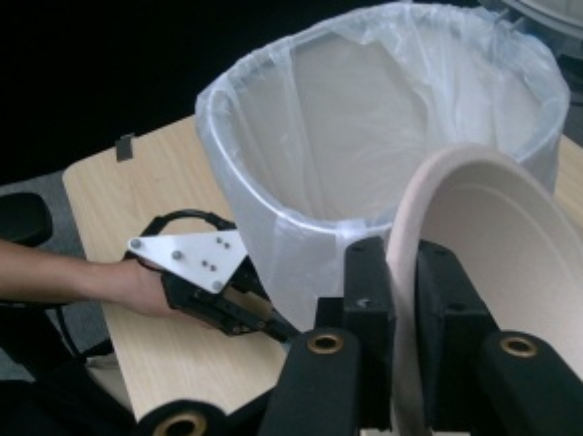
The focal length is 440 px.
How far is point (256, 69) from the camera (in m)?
0.297
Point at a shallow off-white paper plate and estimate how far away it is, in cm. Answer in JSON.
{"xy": [517, 292], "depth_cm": 19.6}
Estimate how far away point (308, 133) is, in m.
0.362
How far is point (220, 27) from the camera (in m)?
1.218
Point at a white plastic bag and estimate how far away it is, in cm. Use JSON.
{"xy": [368, 111], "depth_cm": 39.2}
